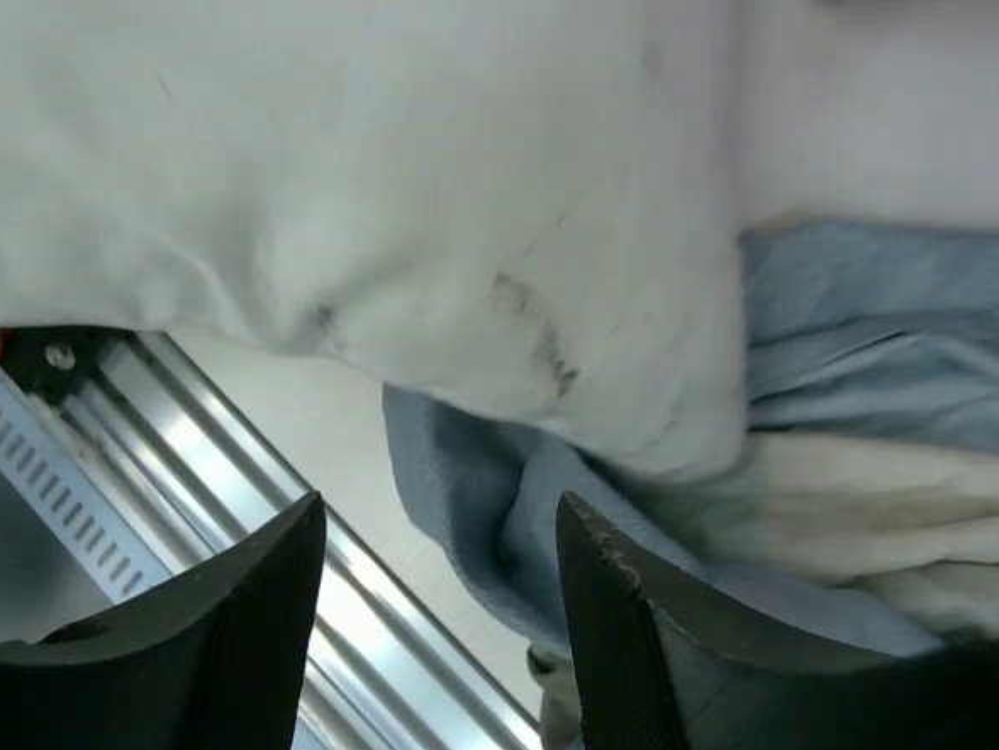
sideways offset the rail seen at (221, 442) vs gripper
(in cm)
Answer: 12.1 cm to the left
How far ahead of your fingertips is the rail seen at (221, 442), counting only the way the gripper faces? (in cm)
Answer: 13.6 cm
